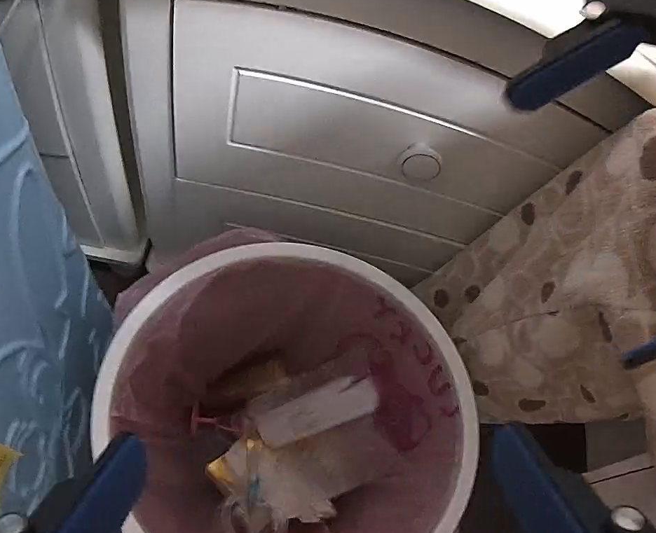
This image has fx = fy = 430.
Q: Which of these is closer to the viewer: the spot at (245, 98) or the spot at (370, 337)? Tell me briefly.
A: It looks like the spot at (245, 98) is nearer.
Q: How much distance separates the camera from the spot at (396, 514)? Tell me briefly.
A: The spot at (396, 514) sits about 0.290m away.
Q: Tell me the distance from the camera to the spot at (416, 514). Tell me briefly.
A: Approximately 0.267m.
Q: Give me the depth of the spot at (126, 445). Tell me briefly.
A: Looks like 0.093m.
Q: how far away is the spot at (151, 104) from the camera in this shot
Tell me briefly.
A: It's 0.287m away.
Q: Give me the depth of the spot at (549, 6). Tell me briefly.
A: Roughly 0.176m from the viewpoint.
